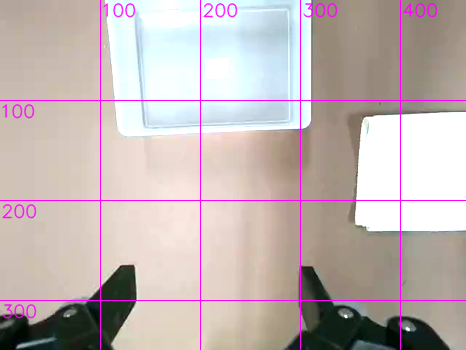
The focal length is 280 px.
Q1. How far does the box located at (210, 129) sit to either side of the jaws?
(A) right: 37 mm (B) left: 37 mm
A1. B

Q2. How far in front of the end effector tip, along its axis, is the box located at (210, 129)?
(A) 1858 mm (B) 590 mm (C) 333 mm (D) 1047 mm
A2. C

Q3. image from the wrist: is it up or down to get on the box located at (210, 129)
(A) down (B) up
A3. B

